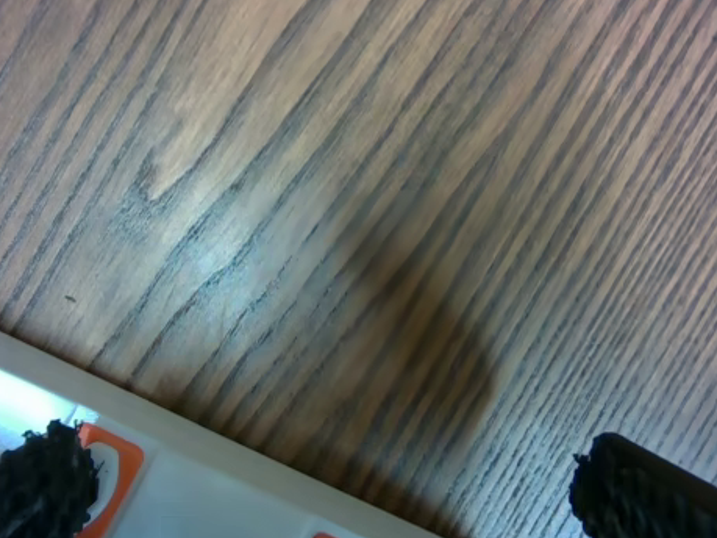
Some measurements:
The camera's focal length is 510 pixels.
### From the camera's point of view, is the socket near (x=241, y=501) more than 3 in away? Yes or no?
Yes

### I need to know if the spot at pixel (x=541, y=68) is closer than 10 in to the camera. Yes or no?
Yes

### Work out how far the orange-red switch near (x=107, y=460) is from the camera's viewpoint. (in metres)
0.101 m

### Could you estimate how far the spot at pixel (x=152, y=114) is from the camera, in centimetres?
12.2 cm

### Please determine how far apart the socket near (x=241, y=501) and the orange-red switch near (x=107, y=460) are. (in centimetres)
2.8 cm

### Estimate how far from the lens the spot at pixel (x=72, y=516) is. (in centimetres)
8.7 cm

